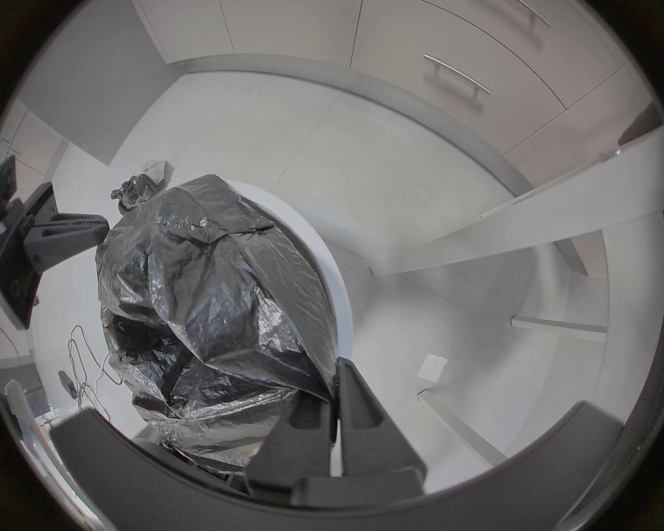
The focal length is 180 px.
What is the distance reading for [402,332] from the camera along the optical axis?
13.78 inches

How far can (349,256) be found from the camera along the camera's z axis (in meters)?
0.360

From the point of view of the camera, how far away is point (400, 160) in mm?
390

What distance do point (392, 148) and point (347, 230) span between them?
0.255 m

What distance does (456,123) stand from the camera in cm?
31.1

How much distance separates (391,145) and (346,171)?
6.09 inches

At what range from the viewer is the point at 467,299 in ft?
1.200

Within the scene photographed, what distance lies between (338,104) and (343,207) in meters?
0.330

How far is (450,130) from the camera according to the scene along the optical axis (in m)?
0.354

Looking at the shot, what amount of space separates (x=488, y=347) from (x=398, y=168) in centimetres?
51.5

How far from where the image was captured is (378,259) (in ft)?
1.190

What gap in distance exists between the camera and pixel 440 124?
13.96 inches

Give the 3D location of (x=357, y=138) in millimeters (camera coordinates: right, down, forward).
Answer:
(64, -317, 388)

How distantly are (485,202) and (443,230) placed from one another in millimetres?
198

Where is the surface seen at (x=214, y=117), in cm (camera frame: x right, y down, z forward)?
(-35.0, -44.5, 37.9)

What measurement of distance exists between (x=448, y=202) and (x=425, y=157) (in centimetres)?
13.4

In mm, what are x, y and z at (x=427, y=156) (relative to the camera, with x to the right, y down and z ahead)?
(255, -293, 398)

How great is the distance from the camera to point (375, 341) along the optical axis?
0.345 m
